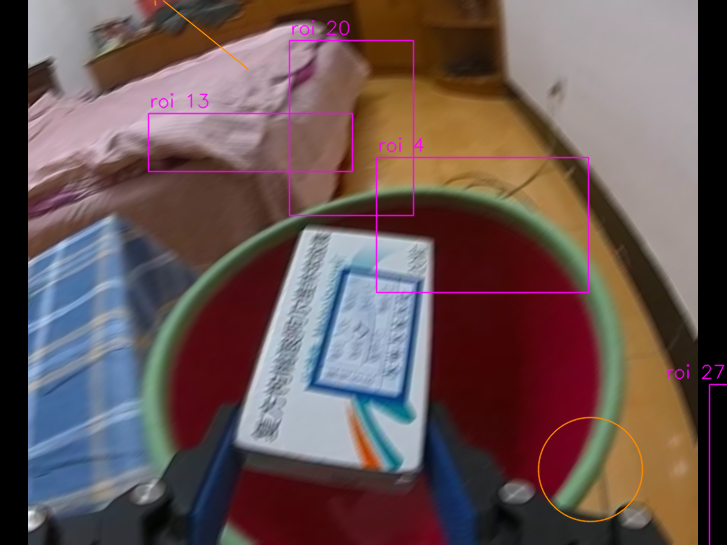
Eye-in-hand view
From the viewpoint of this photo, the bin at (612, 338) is 17.3cm away.
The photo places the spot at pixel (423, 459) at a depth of 10.5cm.
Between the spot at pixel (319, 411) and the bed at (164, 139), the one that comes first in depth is the spot at pixel (319, 411).
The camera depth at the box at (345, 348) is 11.9cm.
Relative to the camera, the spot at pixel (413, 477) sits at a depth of 9.6cm.
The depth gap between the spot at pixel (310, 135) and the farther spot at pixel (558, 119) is 36.2cm.
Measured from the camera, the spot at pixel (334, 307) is 13.0cm away.
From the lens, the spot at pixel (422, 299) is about 13.3cm away.
